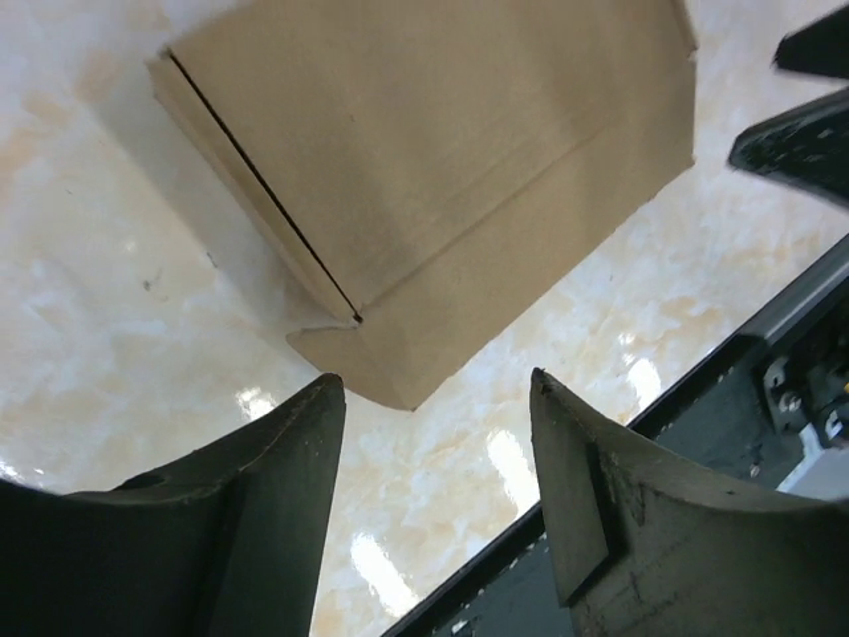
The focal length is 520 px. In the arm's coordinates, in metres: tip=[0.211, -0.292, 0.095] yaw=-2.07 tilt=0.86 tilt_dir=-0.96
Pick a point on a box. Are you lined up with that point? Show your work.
Box: at (431, 155)
Where the gripper would land if lowered straight down: (394, 366)
Error right in the image ≈ 0.011 m
Error up in the image ≈ 0.070 m
Image right, in the arm's axes = (cos(yaw), sin(yaw)) = (cos(-2.07), sin(-2.07)) = (-0.479, -0.878)
Image up, in the arm's axes = (-sin(yaw), cos(yaw)) = (0.878, -0.479)
Move = error right × image right + error up × image up = 0.011 × (-0.479, -0.878) + 0.070 × (0.878, -0.479) = (0.056, -0.043) m
New position = tip + move = (0.211, -0.292) + (0.056, -0.043) = (0.267, -0.335) m
Distance to move = √(0.056² + (-0.043)²) = 0.071 m
Lined up (within 0.02 m)? 0.071 ≥ 0.02, so no
